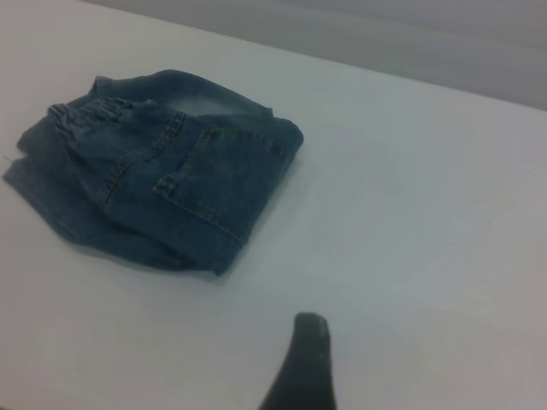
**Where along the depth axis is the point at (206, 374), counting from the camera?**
43.4 centimeters

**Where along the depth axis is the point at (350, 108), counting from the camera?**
67.9 centimeters

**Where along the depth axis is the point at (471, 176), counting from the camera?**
60.8 centimeters

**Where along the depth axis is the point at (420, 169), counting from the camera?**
61.0 centimeters

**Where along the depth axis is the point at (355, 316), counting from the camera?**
47.8 centimeters

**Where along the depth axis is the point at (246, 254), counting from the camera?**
51.3 centimeters

